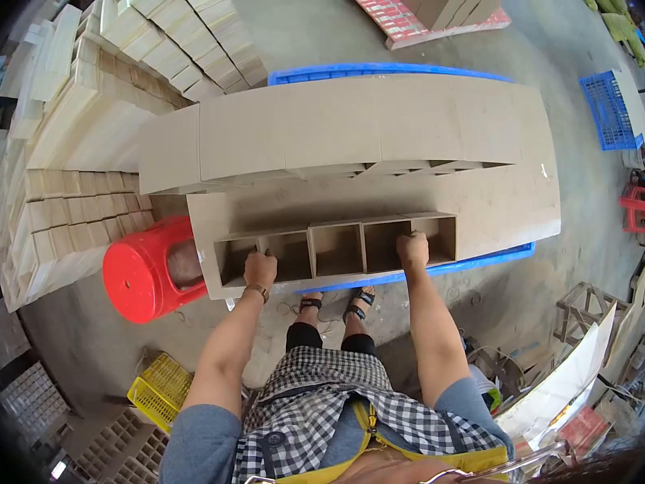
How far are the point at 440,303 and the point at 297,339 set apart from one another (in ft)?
1.807

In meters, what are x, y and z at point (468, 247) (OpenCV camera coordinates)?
(0.422, 0.018, 0.627)

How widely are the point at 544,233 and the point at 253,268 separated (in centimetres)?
91.7

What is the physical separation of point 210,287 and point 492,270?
1.281 metres

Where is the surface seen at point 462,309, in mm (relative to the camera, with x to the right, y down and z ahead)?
(732, 361, 1120)

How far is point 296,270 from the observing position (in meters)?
0.865

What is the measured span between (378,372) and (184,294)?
2.389 ft

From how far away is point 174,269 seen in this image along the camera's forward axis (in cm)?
109.4

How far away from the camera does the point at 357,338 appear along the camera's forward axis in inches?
32.75

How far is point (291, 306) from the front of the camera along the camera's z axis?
114.2cm

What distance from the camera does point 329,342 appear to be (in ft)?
3.735

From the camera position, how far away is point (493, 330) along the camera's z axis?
3.780 ft

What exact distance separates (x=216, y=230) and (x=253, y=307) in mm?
294

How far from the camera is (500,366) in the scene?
3.425 ft

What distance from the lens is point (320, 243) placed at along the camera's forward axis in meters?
0.600

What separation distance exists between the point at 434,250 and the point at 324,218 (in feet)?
0.988

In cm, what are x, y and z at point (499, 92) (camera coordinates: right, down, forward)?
(55.0, -46.2, 51.7)

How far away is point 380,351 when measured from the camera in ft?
3.832
